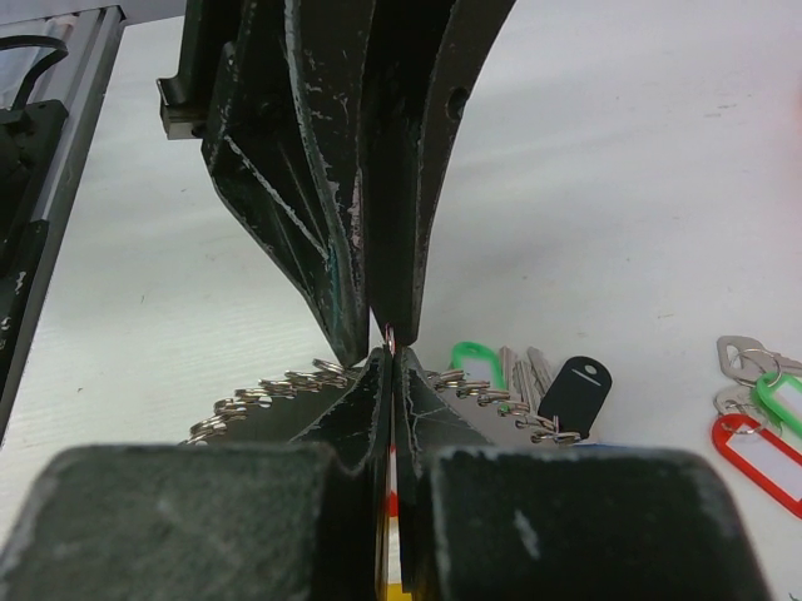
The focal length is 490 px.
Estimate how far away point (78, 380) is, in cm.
24.7
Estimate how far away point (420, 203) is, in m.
0.142
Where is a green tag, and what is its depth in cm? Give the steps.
Pixel: (471, 357)
Edges: (453, 354), (501, 371)
Apparent size = sqrt((501 - 453)**2 + (371 - 354)**2) = 51 px
Physical size ~ 2.4 cm
Depth = focal length * physical size / apparent size = 490 * 2.4 / 51 = 23.1 cm
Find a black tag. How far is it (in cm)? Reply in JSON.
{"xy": [574, 397], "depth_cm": 21.2}
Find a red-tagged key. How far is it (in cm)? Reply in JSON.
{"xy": [761, 456], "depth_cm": 19.6}
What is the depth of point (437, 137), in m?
0.137
